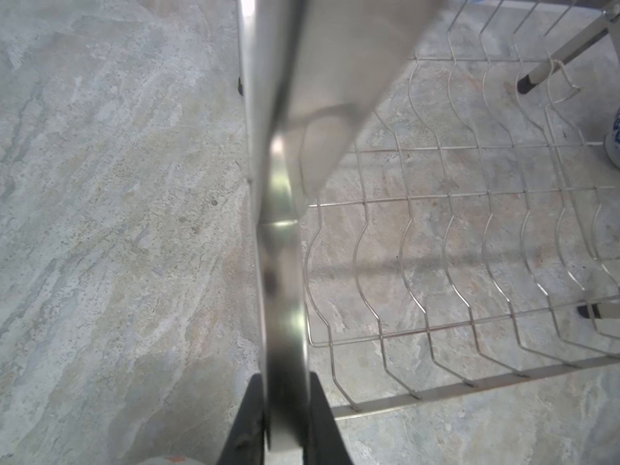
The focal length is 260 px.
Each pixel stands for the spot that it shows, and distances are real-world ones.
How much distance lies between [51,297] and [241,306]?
0.138 meters

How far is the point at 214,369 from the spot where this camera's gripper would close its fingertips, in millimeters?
123

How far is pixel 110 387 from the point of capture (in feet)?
0.556

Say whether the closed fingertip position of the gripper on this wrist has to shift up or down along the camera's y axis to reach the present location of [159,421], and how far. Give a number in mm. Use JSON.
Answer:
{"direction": "down", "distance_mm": 74}

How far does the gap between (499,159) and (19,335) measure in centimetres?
44.6

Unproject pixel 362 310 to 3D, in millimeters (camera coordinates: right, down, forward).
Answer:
(43, 62, 227)

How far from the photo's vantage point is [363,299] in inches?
9.03

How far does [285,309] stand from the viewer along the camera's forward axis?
0.063 meters

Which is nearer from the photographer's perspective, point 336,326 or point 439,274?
point 336,326

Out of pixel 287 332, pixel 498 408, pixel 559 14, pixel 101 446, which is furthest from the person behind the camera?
pixel 559 14

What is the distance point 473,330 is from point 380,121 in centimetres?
20.2

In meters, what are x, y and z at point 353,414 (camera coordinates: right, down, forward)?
(0.034, 0.135, 0.208)

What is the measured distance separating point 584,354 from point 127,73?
48.4 cm

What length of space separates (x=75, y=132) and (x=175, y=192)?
94 mm

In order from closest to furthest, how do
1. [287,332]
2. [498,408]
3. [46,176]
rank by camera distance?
[287,332] < [46,176] < [498,408]

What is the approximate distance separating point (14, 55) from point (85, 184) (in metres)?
0.126

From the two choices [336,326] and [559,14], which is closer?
[336,326]

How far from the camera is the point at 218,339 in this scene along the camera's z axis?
0.194m

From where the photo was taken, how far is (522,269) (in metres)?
0.275

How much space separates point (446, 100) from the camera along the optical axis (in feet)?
0.975

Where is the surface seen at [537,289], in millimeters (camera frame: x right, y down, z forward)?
(216, 51, 275)

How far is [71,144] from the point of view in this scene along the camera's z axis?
195mm

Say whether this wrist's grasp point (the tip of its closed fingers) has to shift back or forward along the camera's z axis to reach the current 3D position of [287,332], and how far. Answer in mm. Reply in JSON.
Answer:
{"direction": "back", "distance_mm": 29}

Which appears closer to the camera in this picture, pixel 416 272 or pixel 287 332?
pixel 287 332

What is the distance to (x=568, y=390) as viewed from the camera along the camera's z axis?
26.0 centimetres

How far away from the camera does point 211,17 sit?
25.0 centimetres

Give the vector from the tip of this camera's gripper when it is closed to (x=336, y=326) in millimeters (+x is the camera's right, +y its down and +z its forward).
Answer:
(32, 21, 127)
